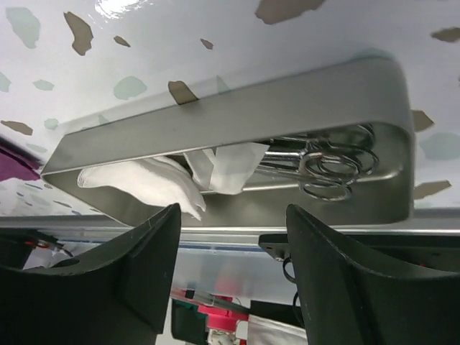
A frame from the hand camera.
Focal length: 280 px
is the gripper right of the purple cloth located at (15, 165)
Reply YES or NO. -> YES.
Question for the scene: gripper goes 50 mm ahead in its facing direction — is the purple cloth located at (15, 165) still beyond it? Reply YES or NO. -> YES.
